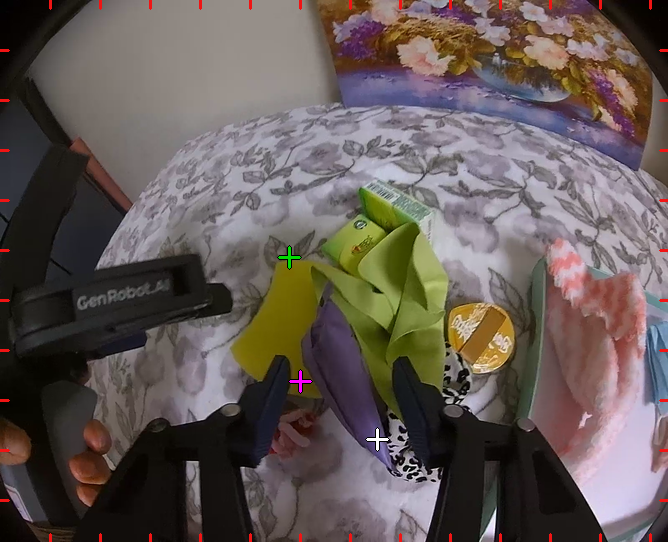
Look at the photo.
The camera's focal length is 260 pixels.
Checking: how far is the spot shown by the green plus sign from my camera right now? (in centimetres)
about 24.5 centimetres

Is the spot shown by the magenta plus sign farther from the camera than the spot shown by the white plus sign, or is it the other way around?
the spot shown by the magenta plus sign

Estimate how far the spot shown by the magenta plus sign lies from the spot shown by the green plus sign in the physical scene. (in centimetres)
about 12.8 centimetres

